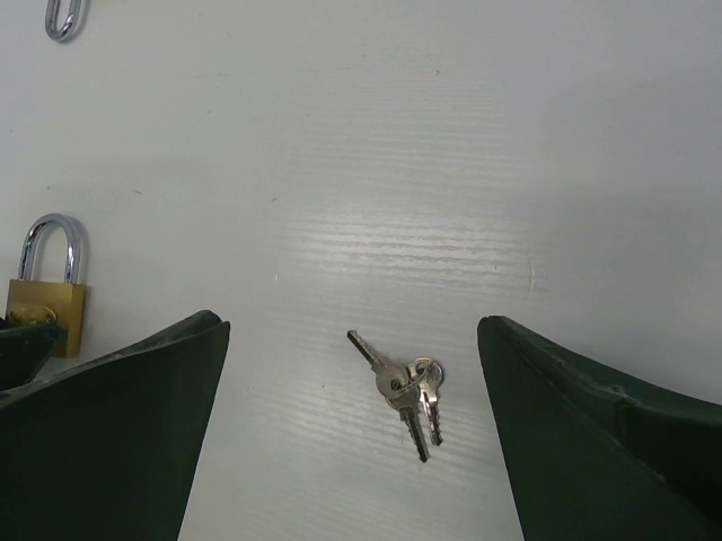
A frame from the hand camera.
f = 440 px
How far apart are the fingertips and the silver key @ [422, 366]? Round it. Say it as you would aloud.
three inches

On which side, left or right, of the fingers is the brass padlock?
left

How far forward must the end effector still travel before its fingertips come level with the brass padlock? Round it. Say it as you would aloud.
four inches

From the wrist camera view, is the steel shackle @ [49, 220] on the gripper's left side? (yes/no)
yes

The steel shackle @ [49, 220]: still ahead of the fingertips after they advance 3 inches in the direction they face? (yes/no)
yes

